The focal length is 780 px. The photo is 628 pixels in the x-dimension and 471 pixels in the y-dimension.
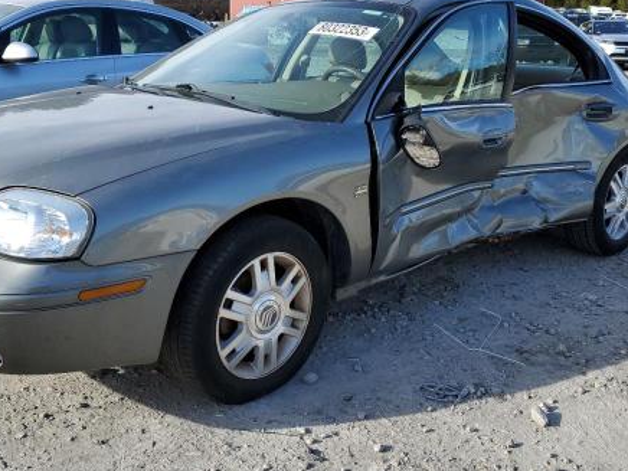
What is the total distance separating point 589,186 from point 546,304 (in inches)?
33.3

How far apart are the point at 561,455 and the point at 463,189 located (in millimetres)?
1339

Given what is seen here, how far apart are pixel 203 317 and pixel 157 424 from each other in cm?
47

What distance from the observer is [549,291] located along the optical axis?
451 centimetres

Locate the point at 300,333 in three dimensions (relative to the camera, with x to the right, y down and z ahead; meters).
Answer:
(-0.06, 0.40, 3.19)

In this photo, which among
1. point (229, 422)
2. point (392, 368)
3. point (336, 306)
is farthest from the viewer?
point (336, 306)

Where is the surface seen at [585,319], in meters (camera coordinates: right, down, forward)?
(1.40, 0.43, 4.16)

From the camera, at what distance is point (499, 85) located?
12.9ft

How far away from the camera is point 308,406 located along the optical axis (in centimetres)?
309

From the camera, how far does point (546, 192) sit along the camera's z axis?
4.41 metres

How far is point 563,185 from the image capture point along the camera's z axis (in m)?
4.51

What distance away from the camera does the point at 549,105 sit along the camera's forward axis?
4366 mm

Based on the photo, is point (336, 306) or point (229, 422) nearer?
point (229, 422)

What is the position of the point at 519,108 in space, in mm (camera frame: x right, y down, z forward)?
(1077, -669, 4165)

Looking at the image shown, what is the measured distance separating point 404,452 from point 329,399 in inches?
17.0

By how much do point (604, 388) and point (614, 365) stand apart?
263 millimetres

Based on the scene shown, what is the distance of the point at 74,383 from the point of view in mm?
3129

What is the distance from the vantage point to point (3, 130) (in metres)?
3.03

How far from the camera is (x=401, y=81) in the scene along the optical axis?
11.3ft

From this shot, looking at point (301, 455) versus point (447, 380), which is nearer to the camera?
point (301, 455)

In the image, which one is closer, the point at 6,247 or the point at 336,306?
the point at 6,247

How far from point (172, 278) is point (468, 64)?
1.96 m

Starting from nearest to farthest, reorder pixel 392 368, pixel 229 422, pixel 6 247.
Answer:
pixel 6 247 → pixel 229 422 → pixel 392 368
